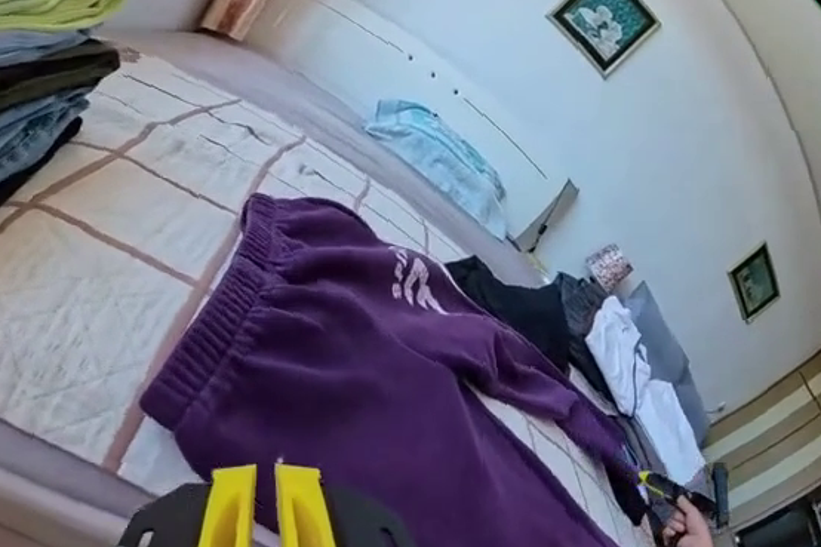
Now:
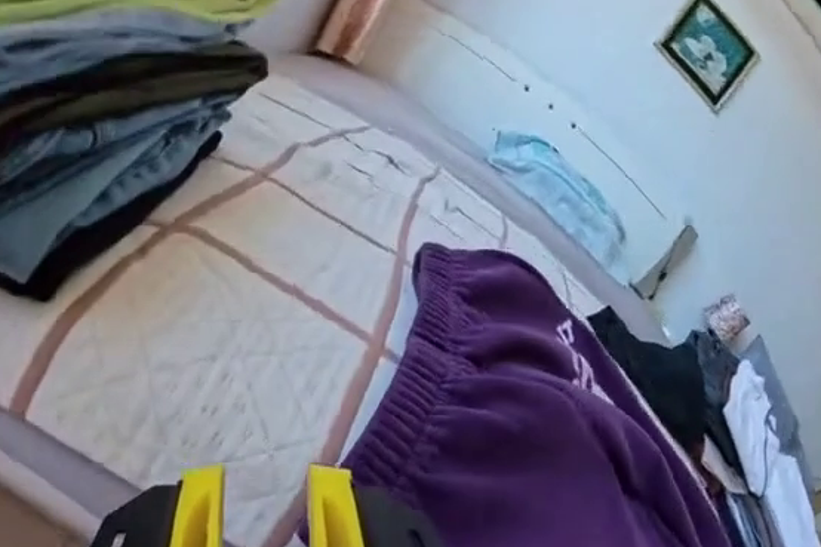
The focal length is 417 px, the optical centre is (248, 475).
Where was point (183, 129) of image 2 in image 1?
[39, 122]
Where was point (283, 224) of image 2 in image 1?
[128, 195]
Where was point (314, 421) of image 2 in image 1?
[141, 349]
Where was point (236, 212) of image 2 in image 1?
[86, 188]
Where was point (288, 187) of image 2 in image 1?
[140, 162]
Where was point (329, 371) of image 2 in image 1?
[156, 310]
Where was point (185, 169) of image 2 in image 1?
[45, 155]
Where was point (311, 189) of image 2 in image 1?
[162, 162]
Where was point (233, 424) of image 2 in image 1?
[73, 358]
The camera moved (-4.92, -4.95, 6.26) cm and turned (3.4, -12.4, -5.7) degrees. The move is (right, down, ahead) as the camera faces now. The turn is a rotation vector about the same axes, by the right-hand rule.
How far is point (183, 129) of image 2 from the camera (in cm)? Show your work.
Match in image 1: (39, 122)
Lens distortion: too large to triangulate
Estimated depth ≈ 31.3 cm
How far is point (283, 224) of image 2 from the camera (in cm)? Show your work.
Match in image 1: (128, 195)
Lens distortion: too large to triangulate
Estimated depth ≈ 37.1 cm
